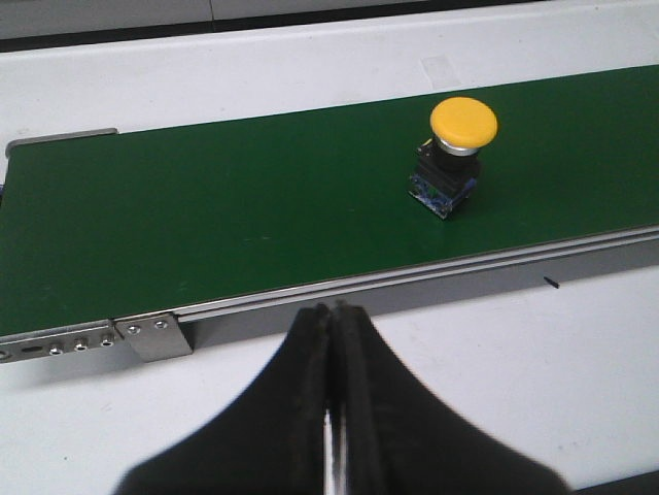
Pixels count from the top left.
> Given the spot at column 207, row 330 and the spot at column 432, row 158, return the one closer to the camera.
the spot at column 432, row 158
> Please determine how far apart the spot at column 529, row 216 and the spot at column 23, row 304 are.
12.8 inches
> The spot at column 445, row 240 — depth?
13.2 inches
